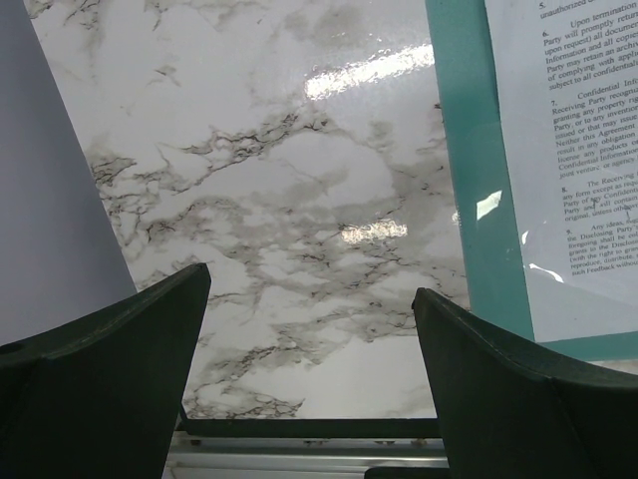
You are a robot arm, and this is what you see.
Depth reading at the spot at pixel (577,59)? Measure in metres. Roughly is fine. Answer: Somewhere near 0.20 metres.
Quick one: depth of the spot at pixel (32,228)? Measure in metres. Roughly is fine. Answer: That's 0.28 metres.
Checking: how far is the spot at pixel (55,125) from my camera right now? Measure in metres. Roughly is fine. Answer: It's about 0.28 metres away.
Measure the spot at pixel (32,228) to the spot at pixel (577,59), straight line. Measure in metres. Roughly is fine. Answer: It comes to 0.36 metres.
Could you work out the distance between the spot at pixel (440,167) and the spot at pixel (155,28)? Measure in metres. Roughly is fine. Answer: They're about 0.20 metres apart.
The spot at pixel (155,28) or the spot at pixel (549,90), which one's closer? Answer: The spot at pixel (549,90), by the look of it.
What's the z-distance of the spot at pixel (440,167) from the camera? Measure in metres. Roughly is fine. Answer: It's about 0.23 metres away.
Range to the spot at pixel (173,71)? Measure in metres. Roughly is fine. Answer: Its depth is about 0.25 metres.
